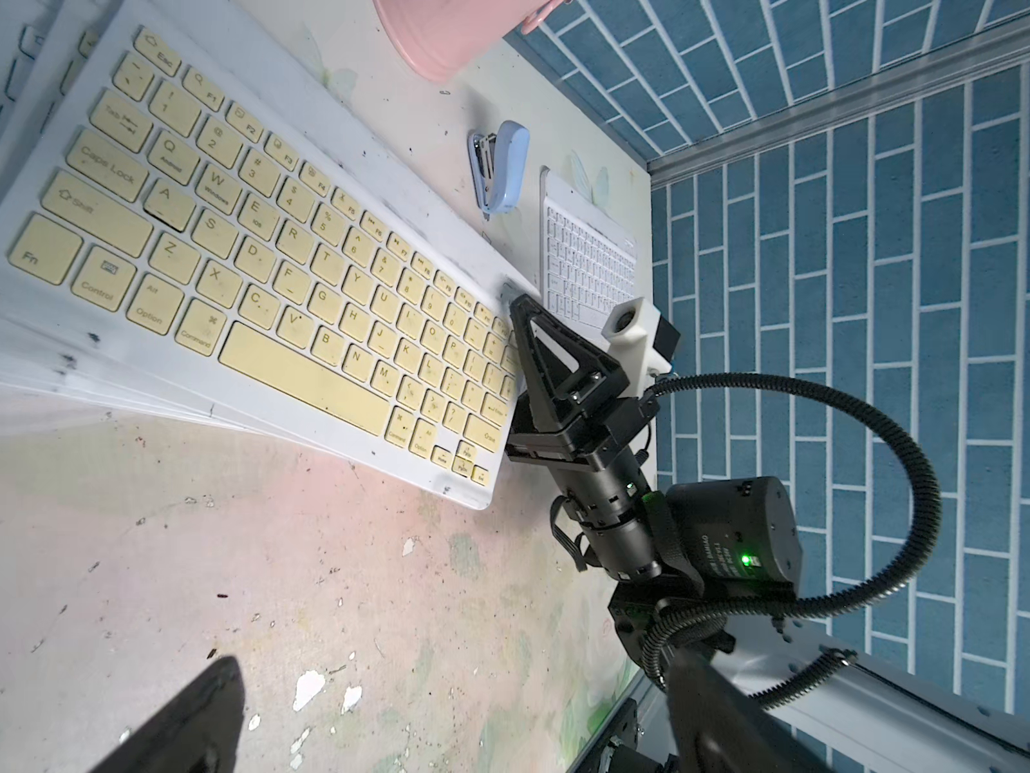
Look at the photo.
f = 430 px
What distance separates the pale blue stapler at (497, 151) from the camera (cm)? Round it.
33 centimeters.
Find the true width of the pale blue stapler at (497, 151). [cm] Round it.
4 centimeters.
